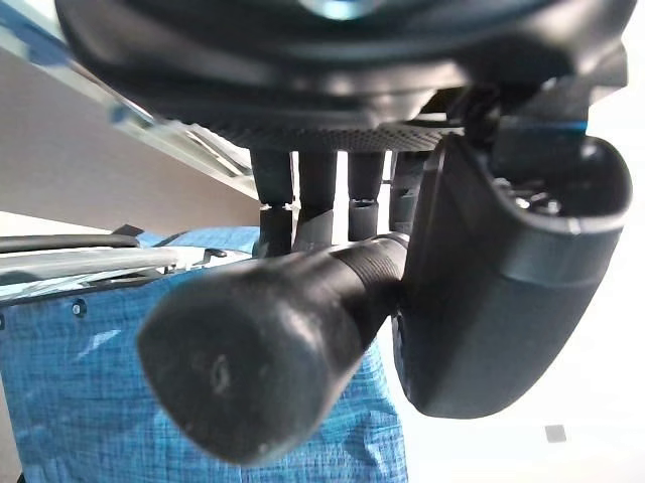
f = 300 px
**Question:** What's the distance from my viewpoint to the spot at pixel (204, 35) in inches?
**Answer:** 1.7

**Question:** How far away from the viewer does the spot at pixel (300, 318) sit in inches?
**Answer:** 2.0

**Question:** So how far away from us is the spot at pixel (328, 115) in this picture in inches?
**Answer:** 2.4

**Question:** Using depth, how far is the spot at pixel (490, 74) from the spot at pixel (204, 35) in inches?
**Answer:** 1.7

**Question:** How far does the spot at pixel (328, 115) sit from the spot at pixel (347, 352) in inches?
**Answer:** 1.9

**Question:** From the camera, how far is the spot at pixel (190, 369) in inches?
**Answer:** 2.0

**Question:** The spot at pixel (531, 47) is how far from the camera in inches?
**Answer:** 1.7

